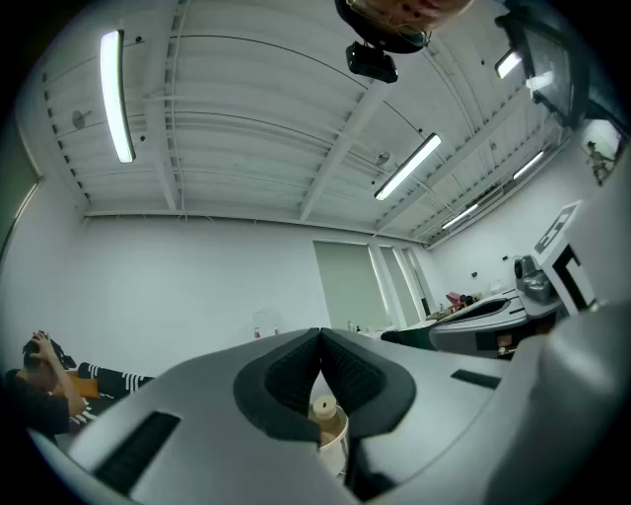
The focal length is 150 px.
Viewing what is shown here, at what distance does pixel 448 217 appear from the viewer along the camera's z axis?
123.91 inches

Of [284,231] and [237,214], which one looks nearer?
[237,214]

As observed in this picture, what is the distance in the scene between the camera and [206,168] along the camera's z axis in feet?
4.754

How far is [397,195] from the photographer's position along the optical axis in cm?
258.2

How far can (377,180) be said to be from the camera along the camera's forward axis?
2.190 meters

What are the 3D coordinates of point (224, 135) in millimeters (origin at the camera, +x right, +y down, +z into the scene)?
(-992, -1257, 1191)

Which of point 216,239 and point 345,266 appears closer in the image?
point 216,239

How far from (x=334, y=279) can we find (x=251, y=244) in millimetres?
1471

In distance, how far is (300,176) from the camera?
191.1cm

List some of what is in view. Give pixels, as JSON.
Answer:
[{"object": "roll", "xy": [324, 409]}]

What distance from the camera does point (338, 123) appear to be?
133.9 cm

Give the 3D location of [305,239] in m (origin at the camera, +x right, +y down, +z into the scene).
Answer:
(-0.206, -0.235, 2.582)

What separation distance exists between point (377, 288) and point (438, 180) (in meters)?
2.356

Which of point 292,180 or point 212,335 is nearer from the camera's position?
point 212,335

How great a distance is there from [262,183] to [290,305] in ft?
5.650

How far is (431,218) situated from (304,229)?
357.9 cm

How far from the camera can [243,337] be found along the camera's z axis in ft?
4.939

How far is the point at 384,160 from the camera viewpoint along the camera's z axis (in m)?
1.472
